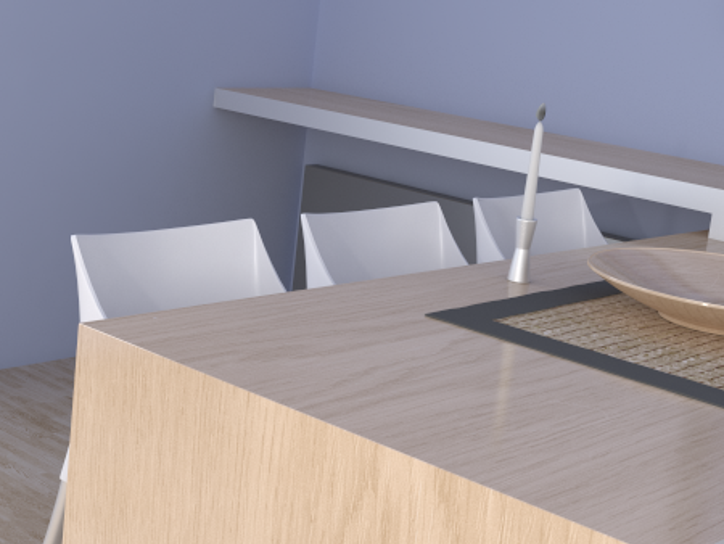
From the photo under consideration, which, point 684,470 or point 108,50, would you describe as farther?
point 108,50

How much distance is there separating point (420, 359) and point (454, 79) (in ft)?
8.19

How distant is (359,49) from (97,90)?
98 cm

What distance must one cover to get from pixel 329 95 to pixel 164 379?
2811mm

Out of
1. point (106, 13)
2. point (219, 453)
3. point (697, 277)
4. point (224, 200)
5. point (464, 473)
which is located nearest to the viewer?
point (464, 473)

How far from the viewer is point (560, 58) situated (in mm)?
4280

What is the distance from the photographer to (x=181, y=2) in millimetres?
4401

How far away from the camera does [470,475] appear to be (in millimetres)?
1703

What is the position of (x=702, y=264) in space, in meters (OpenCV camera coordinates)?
(0.66, -0.02, 2.82)

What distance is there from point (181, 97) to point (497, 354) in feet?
8.11

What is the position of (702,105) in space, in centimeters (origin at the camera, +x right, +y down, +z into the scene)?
(94, -46, 400)

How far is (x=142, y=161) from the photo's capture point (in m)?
4.43

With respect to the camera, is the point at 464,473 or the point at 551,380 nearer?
the point at 464,473

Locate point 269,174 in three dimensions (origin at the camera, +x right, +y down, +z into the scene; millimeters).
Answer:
(-318, -334, 4880)

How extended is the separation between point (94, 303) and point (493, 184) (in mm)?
2300

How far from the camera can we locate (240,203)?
15.8 ft

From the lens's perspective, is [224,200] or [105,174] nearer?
[105,174]

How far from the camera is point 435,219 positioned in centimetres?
315

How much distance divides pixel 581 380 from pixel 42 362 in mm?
2508

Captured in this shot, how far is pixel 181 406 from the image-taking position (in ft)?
6.59

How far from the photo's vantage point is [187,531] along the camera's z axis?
2024mm

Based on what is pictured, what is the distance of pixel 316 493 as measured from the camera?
1851 millimetres

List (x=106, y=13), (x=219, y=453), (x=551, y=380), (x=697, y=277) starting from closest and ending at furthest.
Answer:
(x=219, y=453) < (x=551, y=380) < (x=697, y=277) < (x=106, y=13)
